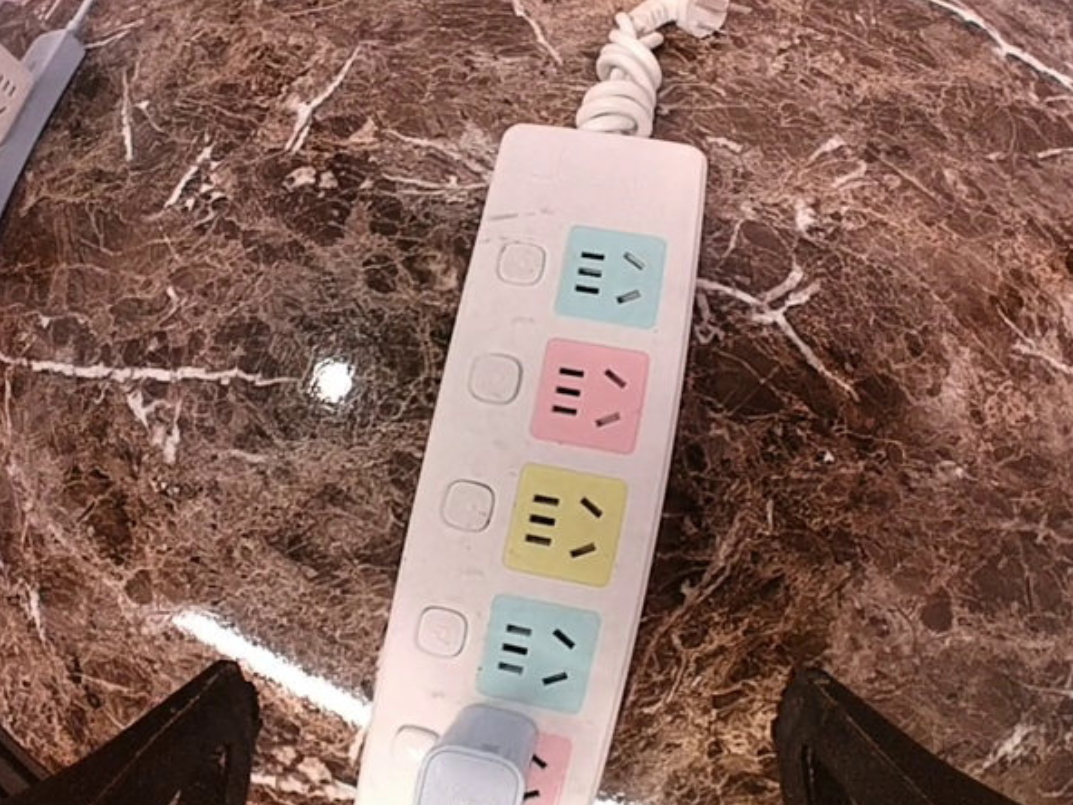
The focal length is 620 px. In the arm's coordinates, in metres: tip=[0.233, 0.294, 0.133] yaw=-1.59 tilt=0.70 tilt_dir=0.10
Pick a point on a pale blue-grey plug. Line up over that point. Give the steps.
Pale blue-grey plug: pixel (470, 775)
Where the gripper would land: (549, 634)
Gap right in the image ~ -0.018 m
Gap up in the image ~ -0.032 m
Image right, in the arm's axes = (cos(yaw), sin(yaw)) = (cos(-1.59), sin(-1.59)) = (-0.019, -1.000)
Image up, in the arm's axes = (-sin(yaw), cos(yaw)) = (1.000, -0.019)
Move = gap right * image right + gap up * image up = -0.018 * (-0.019, -1.000) + (-0.032) * (1.000, -0.019) = (-0.032, 0.019) m
Goal = tip + move = (0.233, 0.294) + (-0.032, 0.019) = (0.201, 0.313) m
Length of the move = sqrt((-0.032)**2 + 0.019**2) = 0.037 m
Lined up before the move (within 0.02 m)? 0.037 >= 0.02, so no
